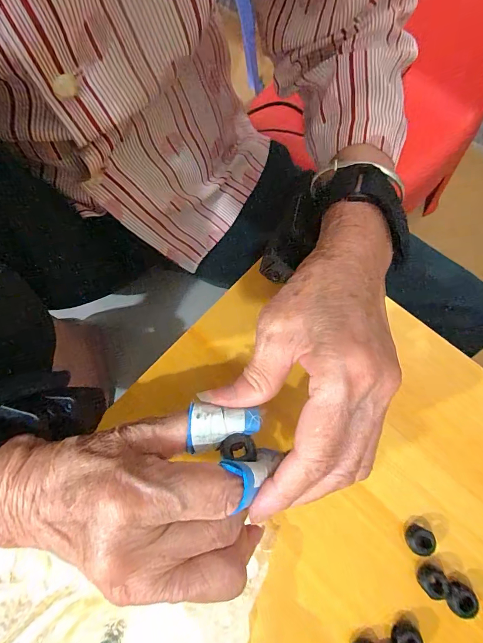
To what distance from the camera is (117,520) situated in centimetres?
12.6

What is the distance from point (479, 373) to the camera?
25.9 centimetres

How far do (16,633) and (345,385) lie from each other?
260 millimetres

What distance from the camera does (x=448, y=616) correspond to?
0.688ft

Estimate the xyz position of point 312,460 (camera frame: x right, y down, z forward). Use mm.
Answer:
(29, 56, 135)

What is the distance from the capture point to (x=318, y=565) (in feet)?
0.74

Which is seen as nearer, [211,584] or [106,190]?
[211,584]

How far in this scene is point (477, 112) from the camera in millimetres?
576

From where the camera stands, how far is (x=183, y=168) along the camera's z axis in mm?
284

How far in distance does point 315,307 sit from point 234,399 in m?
0.06

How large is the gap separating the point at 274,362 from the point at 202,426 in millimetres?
47

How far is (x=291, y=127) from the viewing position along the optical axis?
0.55m

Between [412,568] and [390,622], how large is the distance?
0.115ft

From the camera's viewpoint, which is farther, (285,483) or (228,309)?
(228,309)

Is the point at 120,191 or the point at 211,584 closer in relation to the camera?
the point at 211,584

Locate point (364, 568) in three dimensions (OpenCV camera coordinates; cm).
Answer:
(8.2, 16.5, 22.3)

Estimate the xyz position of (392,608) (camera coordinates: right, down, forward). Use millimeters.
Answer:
(97, 184, 215)

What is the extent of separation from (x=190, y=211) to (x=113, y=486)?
0.26m

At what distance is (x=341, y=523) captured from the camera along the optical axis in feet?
0.76

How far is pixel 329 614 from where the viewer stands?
21.6 cm

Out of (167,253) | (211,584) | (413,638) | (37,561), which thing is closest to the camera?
(211,584)

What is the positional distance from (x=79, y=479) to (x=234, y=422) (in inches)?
2.85

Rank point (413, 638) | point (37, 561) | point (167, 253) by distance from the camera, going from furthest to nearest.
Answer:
point (167, 253) → point (37, 561) → point (413, 638)
